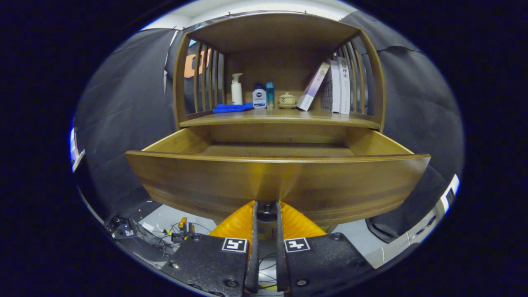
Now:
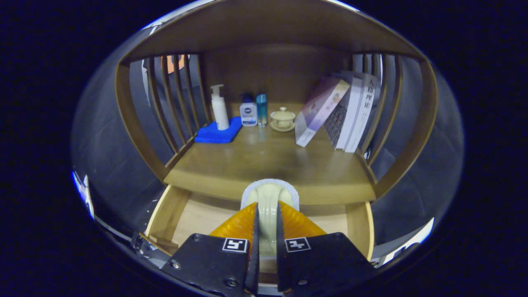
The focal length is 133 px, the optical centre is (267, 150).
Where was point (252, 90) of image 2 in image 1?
[263, 81]
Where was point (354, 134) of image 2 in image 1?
[344, 97]
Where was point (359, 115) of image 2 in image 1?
[342, 83]
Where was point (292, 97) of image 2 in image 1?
[293, 87]
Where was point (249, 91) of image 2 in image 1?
[260, 82]
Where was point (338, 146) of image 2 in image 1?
[334, 109]
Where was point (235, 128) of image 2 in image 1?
[248, 106]
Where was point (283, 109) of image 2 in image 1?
[286, 93]
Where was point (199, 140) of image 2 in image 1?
[217, 111]
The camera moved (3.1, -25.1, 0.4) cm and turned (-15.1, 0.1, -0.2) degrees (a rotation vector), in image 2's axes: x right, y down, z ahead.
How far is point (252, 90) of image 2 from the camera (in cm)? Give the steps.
In image 1: (263, 81)
Lens distortion: too large to triangulate
Depth: about 41.2 cm
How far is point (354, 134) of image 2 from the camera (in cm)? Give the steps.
In image 1: (344, 97)
Lens distortion: too large to triangulate
Depth: about 30.2 cm
